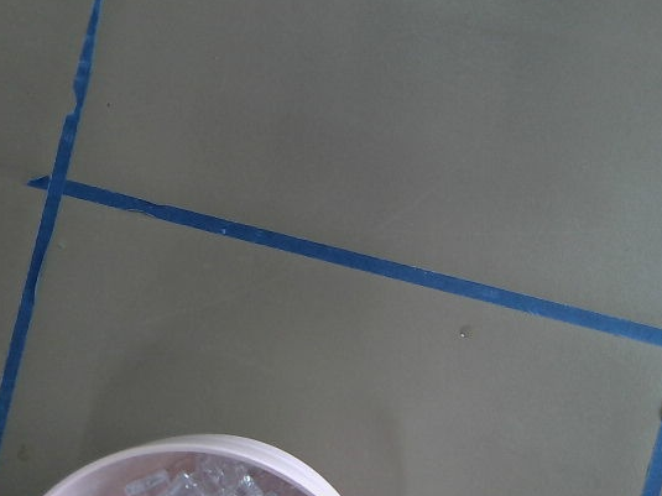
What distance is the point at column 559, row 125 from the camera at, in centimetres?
33.8 cm.
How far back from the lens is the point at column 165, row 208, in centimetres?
36.3 cm.
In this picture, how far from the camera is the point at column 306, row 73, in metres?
0.354 m.
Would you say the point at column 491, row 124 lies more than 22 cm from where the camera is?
Yes.
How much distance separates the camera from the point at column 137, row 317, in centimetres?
36.5 cm.
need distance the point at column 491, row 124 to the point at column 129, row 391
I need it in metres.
0.280 m.
